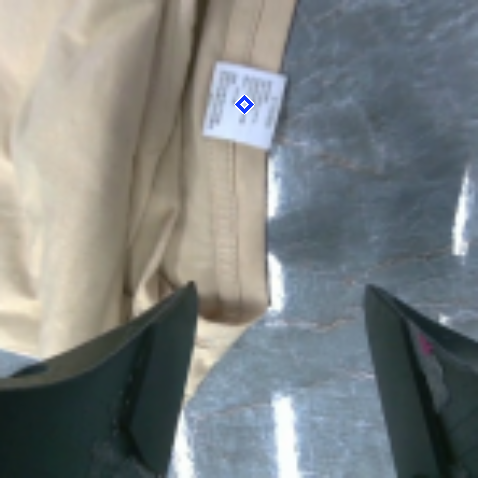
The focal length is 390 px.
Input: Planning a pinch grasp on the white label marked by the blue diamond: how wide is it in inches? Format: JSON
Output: {"result_in": 1.2}
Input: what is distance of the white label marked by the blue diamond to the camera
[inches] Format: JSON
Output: {"result_in": 6.4}
